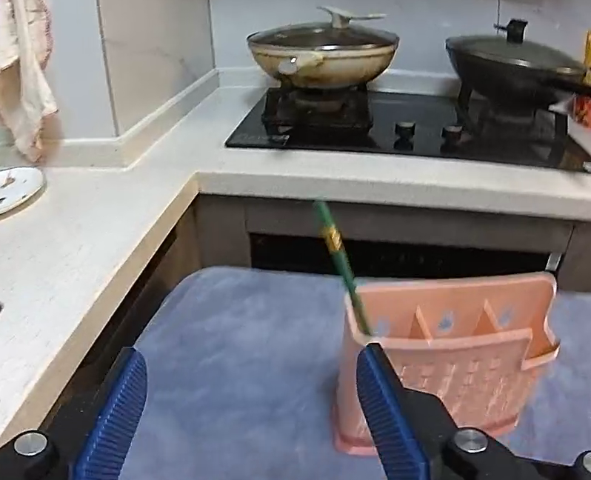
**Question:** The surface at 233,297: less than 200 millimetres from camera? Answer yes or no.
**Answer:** No.

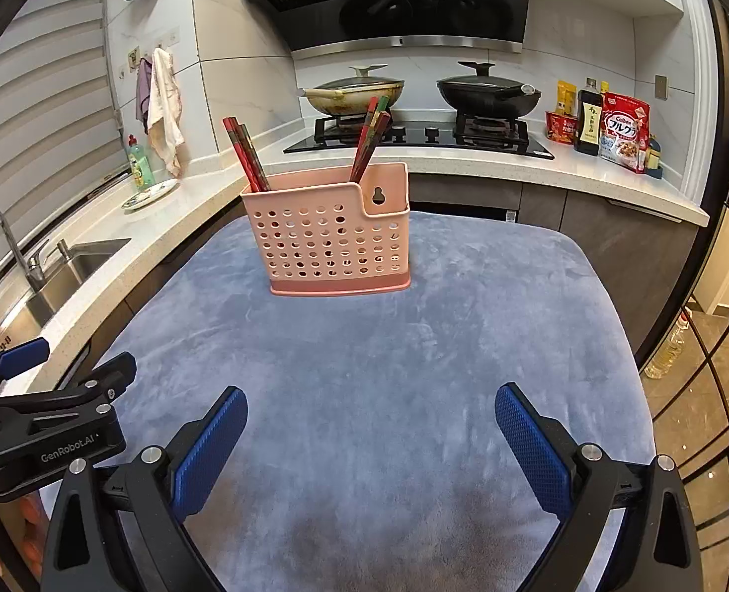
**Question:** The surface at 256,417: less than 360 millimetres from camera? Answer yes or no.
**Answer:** Yes.

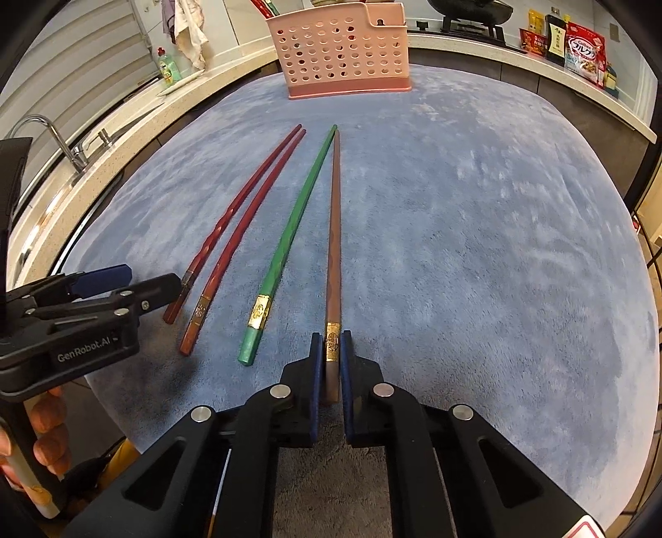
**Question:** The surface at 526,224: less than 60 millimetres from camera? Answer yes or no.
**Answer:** No.

